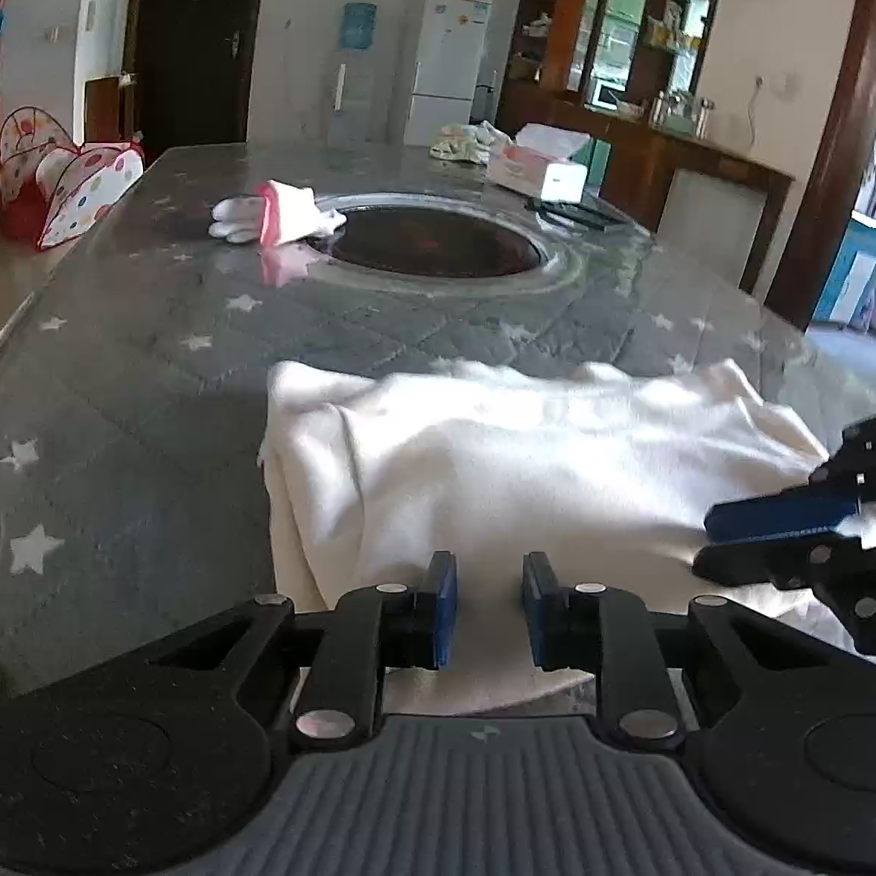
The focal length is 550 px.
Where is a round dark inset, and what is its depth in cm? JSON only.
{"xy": [424, 242], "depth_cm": 49.9}
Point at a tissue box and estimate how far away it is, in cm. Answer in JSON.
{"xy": [527, 171], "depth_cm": 70.0}
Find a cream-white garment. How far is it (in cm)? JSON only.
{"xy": [602, 471], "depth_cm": 21.9}
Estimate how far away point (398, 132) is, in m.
3.707
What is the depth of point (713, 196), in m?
2.322
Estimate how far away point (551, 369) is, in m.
0.334
